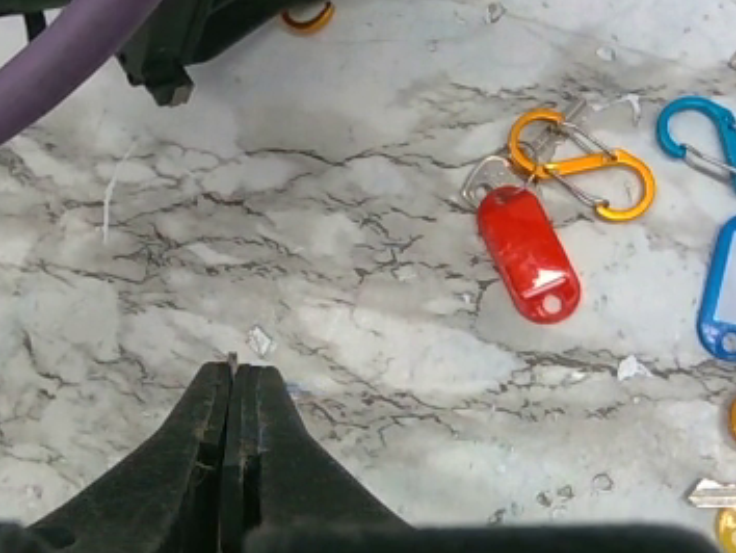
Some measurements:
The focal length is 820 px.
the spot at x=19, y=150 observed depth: 312 mm
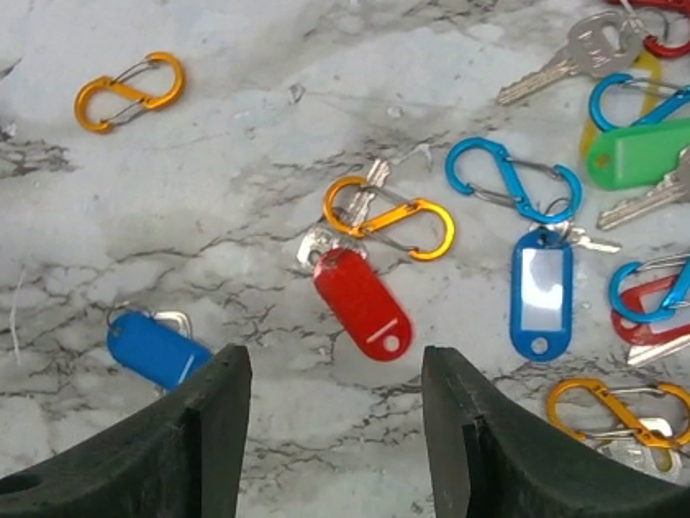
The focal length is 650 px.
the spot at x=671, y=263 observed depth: 228 mm
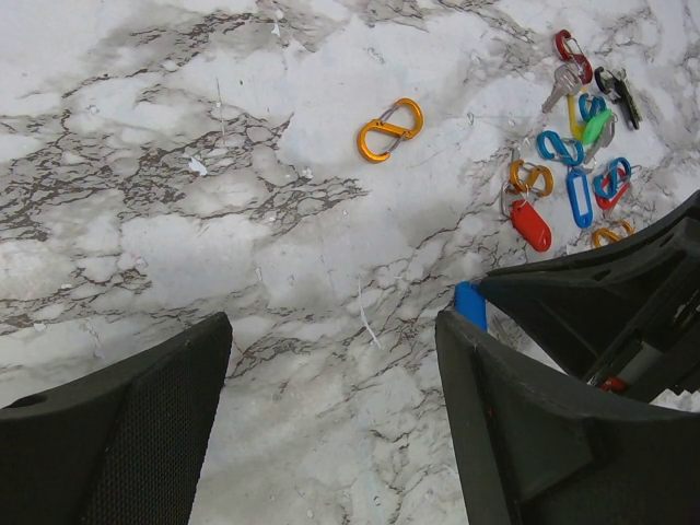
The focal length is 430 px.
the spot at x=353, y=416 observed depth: 231 mm
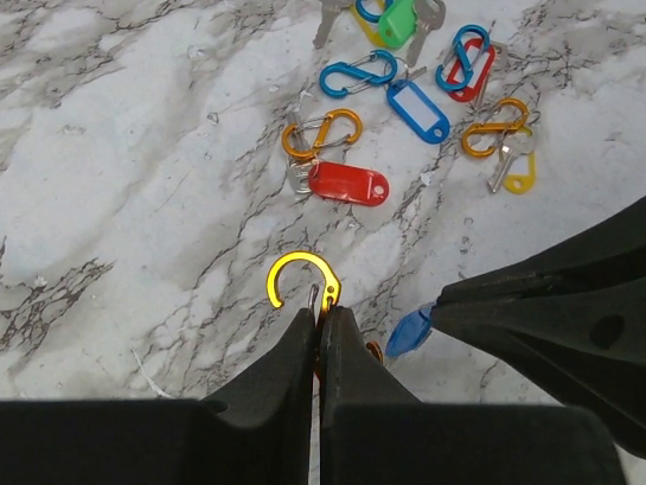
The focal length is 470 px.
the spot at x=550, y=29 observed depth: 320 mm
